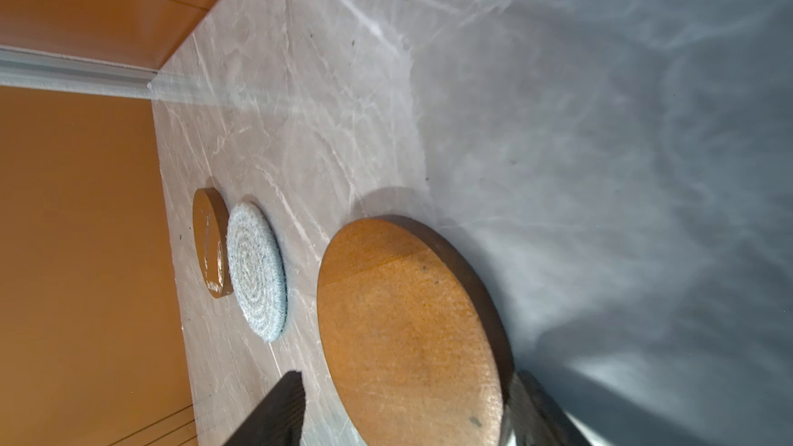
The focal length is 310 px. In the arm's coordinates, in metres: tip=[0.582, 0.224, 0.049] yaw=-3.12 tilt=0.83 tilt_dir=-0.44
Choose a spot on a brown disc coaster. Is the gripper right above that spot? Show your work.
Brown disc coaster: at (410, 349)
Spot straight below the gripper: (445, 358)
Offset right in the picture ≈ -0.016 m
Offset up in the picture ≈ -0.003 m
Picture right, in the arm's axes = (cos(yaw), sin(yaw)) = (cos(-3.12), sin(-3.12)) = (-1.000, -0.022)
Picture up, in the arm's axes = (-sin(yaw), cos(yaw)) = (0.022, -1.000)
Move = offset right × picture right + offset up × picture up = -0.016 × (-1.000, -0.022) + (-0.003) × (0.022, -1.000) = (0.016, 0.003) m
Goal = tip + move = (0.582, 0.224) + (0.016, 0.003) = (0.598, 0.227) m
Distance to move = √(0.016² + 0.003²) = 0.016 m
Lined up (within 0.02 m)? 0.016 < 0.02, so yes
